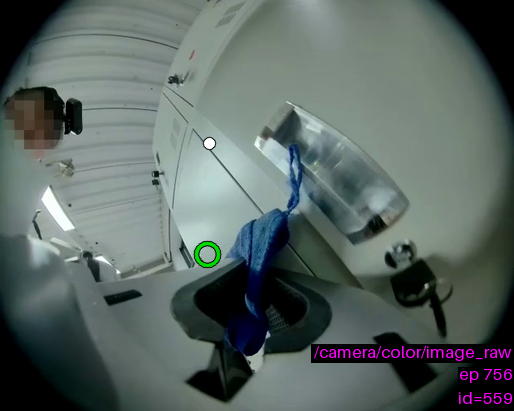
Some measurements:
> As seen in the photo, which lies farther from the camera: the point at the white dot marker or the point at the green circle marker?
the point at the green circle marker
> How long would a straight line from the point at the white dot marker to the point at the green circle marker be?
19.6 centimeters
